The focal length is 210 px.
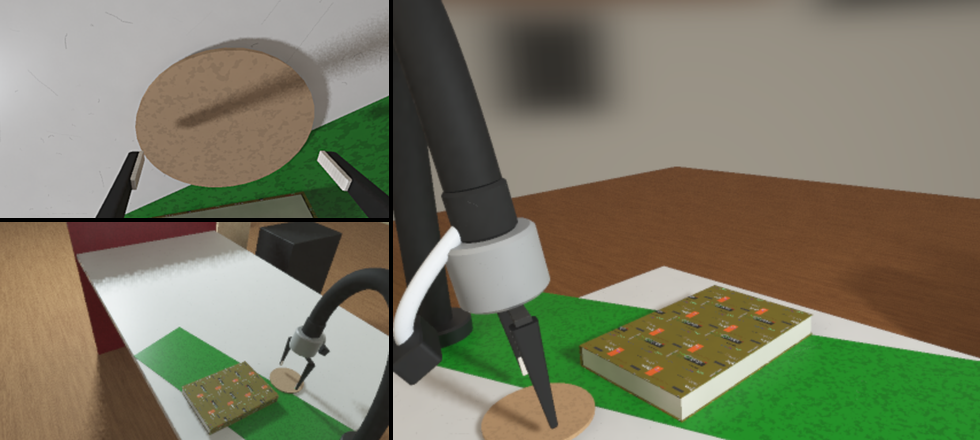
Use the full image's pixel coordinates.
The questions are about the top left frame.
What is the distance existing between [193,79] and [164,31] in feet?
0.09

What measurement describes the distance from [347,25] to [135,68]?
0.336 ft

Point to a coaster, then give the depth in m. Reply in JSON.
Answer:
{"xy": [224, 117], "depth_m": 0.117}

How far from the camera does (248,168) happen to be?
143mm

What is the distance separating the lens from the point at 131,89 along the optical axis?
11.1 cm

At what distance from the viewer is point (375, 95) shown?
0.12m

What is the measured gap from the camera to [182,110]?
0.11 m

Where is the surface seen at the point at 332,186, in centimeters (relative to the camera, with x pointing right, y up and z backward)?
(10.5, -5.9, -16.6)

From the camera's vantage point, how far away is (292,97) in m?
0.11

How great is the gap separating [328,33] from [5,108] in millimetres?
178

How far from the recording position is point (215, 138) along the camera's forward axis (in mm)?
126

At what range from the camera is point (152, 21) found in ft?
0.30

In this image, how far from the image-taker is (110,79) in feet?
0.35

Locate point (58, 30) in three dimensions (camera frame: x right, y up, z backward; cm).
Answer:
(-6.3, 3.7, -9.1)
